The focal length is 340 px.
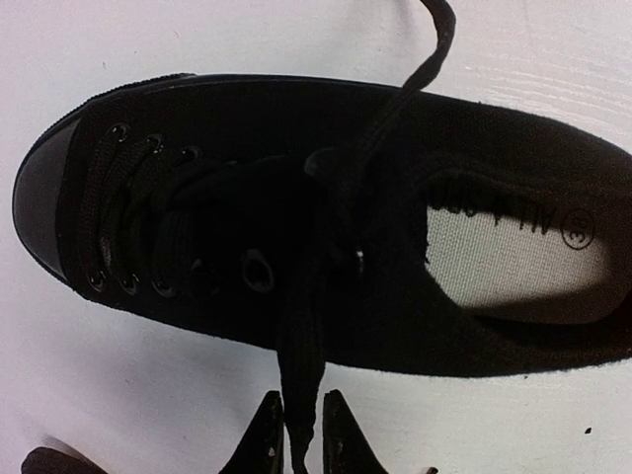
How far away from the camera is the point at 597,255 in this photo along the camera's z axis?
0.250ft

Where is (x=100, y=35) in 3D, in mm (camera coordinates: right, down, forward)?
(-120, -113, 146)

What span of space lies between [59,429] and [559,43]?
1.223ft

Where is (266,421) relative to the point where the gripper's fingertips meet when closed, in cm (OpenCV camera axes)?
(-1.0, -0.6, -2.2)

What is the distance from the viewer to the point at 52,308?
0.163 m

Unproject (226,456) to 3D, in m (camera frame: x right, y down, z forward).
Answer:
(-0.039, 0.110, 0.135)

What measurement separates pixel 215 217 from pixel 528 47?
12.6cm

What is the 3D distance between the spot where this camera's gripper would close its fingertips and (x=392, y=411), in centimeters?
4.3

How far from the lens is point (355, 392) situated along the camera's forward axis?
0.118 metres

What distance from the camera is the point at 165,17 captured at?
13.4 centimetres

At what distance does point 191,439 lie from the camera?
0.140 metres

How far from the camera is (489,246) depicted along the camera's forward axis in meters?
0.088

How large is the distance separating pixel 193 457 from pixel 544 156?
0.194m

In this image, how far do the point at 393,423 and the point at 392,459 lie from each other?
20 millimetres

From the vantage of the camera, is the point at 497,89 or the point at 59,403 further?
the point at 59,403

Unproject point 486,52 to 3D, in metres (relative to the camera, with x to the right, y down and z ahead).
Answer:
(0.066, -0.066, 0.100)

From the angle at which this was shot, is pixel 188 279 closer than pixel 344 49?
Yes

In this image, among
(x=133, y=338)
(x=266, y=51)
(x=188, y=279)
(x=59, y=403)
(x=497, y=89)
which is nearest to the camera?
(x=188, y=279)

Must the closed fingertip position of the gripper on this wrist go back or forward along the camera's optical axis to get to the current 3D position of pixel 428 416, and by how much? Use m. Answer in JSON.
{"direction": "forward", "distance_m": 0.017}

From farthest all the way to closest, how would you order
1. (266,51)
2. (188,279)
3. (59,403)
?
(59,403), (266,51), (188,279)

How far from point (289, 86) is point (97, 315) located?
151 millimetres

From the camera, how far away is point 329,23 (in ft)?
0.375

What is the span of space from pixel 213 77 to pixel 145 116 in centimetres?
2.5

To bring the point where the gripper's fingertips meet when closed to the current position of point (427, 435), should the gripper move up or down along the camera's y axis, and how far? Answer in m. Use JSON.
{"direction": "down", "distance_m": 0.030}

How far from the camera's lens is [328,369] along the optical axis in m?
0.120

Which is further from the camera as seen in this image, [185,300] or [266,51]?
[266,51]

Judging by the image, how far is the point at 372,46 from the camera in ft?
0.364
